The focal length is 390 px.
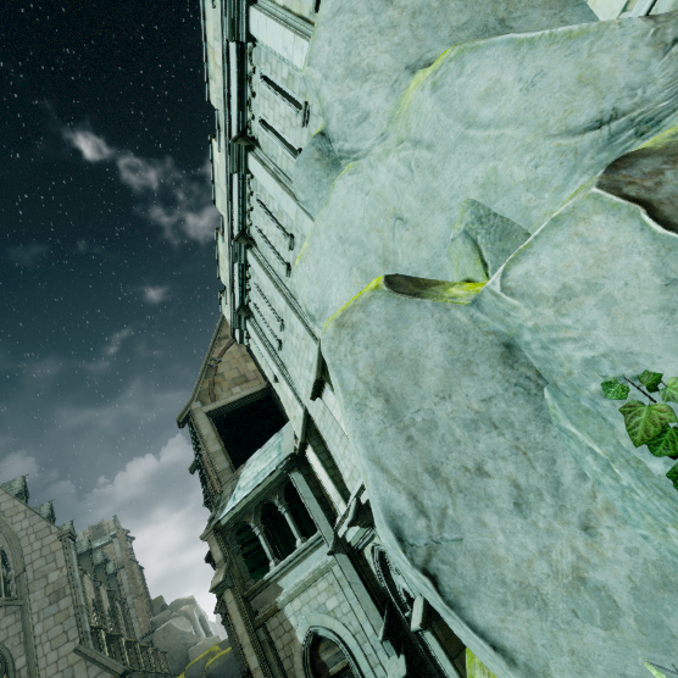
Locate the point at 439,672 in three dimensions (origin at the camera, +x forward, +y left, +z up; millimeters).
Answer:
(10766, -2620, -8764)

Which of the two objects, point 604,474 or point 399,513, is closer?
point 604,474

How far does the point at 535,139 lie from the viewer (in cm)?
269

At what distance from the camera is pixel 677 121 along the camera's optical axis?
86.9 inches

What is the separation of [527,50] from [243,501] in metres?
15.4

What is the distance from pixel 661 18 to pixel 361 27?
3147 millimetres

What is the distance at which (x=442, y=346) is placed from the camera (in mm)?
2723

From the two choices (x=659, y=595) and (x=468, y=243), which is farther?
(x=468, y=243)

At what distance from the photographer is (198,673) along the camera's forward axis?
1760 inches

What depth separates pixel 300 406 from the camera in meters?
13.1

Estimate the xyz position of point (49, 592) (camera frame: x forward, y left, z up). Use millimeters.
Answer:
(17381, 12892, -11191)

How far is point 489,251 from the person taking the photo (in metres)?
2.93

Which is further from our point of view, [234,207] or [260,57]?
[234,207]

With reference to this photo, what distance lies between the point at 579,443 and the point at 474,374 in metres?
0.67

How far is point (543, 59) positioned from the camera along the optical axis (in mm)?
2757

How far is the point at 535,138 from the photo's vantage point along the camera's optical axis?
269 centimetres

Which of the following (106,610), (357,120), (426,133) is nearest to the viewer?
(426,133)

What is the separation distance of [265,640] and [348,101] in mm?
15688

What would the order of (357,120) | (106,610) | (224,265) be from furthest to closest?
1. (106,610)
2. (224,265)
3. (357,120)

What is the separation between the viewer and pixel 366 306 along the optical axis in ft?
9.97

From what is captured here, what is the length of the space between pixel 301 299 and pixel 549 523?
4206mm

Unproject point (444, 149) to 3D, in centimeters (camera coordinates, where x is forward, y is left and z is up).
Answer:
(338, -92, 167)

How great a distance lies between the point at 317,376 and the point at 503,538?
7.25m
